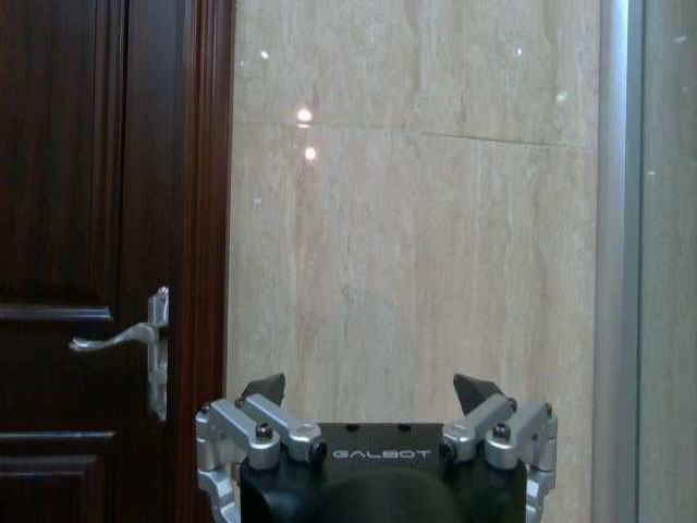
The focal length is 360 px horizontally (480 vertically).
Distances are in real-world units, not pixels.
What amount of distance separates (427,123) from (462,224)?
115 mm

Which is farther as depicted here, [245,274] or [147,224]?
[147,224]

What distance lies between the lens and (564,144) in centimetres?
50.5

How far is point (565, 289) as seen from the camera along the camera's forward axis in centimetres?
50.2

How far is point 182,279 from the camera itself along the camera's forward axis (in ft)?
1.444

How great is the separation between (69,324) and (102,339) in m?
0.052

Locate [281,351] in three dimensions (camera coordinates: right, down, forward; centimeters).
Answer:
(-9.4, 8.7, 46.2)

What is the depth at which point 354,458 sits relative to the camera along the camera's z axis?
12.3cm

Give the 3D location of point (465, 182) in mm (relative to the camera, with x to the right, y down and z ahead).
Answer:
(157, -84, 489)

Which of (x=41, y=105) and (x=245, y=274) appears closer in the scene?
(x=245, y=274)

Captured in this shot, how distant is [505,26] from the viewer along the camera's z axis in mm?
498

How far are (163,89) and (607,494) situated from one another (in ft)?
2.566

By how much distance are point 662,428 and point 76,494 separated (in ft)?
2.864

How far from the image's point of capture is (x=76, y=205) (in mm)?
534

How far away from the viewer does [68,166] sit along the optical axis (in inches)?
21.01

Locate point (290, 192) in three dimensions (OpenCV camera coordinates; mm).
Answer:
(-83, -70, 466)

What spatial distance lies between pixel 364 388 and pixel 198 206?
276mm

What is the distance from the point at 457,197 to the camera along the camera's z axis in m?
0.488

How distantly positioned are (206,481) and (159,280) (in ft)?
1.530

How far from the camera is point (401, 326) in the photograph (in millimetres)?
477
